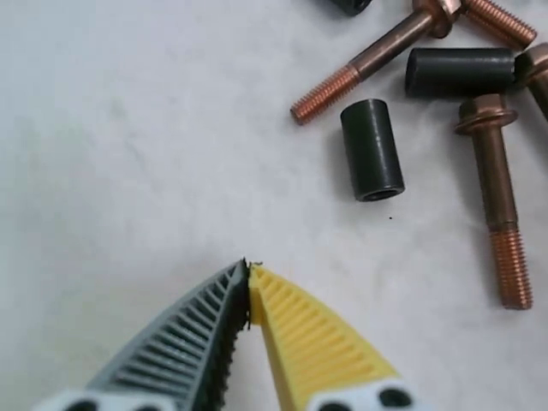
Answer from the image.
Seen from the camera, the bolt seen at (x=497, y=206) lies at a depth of 137 mm.
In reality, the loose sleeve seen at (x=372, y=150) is 18 mm wide.
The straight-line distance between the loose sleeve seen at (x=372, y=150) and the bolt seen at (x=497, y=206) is 47 mm.
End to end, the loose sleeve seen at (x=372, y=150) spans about 37 mm.
